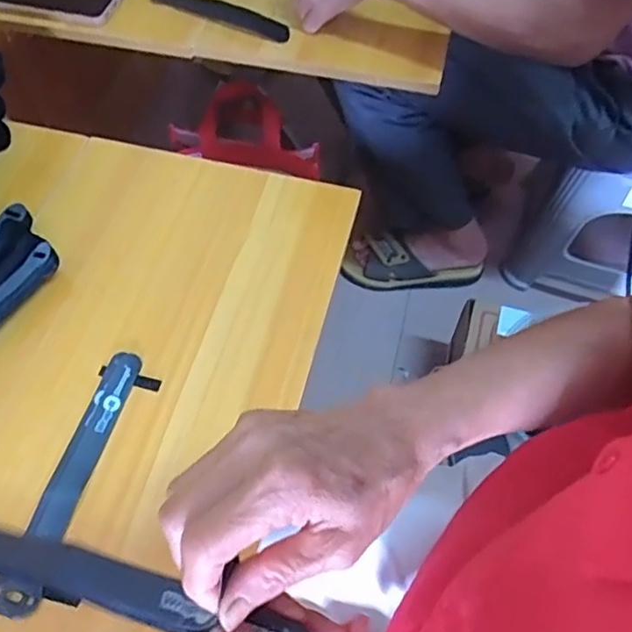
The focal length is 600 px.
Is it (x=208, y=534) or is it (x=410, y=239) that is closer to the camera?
(x=208, y=534)

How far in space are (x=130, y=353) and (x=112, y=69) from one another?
0.775 metres

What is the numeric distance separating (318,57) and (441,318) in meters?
0.574

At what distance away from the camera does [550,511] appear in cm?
33.2

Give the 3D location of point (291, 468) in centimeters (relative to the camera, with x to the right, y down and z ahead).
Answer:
(-0.9, 5.8, 22.8)

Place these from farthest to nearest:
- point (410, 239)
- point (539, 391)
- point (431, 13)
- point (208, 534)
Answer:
point (410, 239)
point (431, 13)
point (539, 391)
point (208, 534)

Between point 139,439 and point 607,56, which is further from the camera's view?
point 607,56

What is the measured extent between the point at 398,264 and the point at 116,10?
2.037 ft

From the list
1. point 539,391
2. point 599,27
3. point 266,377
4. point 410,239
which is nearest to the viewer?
point 539,391

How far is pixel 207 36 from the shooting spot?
72.9cm

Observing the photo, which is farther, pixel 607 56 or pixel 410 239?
pixel 410 239

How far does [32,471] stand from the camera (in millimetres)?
456

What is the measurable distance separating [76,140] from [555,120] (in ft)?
1.930

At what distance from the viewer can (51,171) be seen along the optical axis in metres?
0.646

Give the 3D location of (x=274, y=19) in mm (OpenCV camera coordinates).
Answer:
(-52, -366, 724)

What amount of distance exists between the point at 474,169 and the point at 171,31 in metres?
0.666

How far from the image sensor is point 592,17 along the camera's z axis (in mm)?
591

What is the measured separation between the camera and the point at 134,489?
17.30 inches

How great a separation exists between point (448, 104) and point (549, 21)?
19.5 cm

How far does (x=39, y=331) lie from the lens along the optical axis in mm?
508

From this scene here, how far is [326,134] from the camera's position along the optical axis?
1197mm

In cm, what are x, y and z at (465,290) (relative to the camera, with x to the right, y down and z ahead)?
(28.1, -4.8, 114.1)

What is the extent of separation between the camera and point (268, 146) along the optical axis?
2.975 feet
